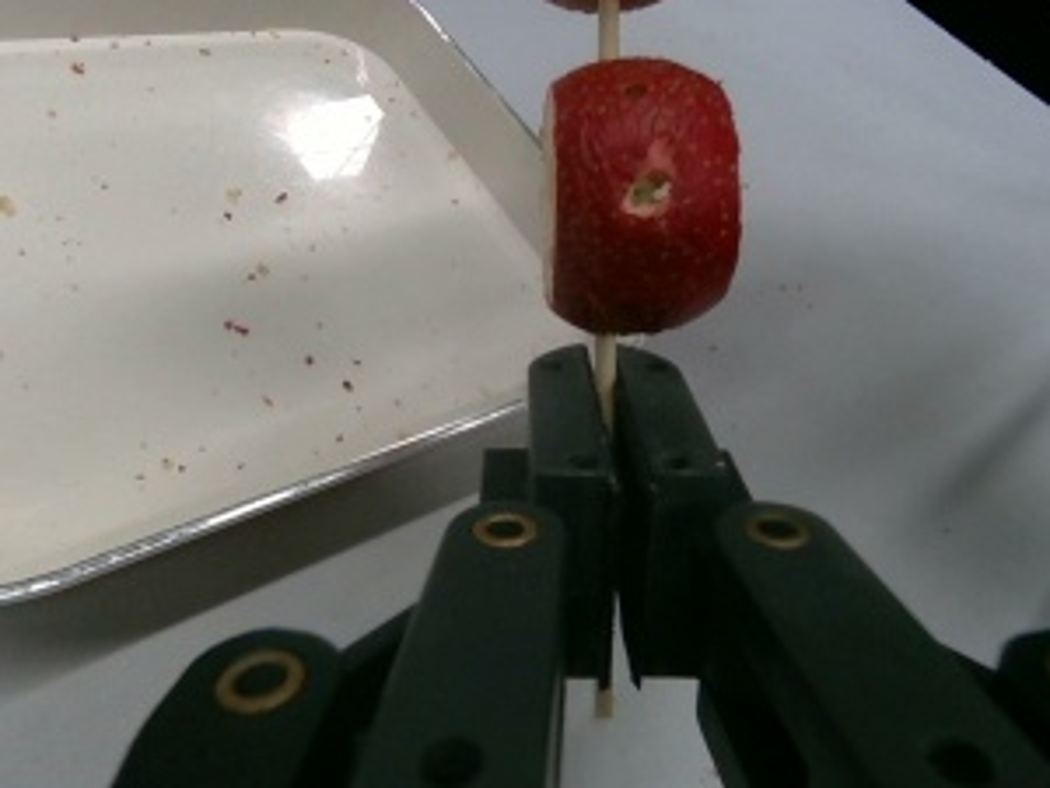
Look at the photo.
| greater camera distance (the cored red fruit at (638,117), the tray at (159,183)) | The tray. |
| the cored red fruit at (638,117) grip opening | 1.9 cm. |
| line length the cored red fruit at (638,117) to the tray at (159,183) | 12.5 cm. |
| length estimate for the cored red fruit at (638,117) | 2.8 cm. |
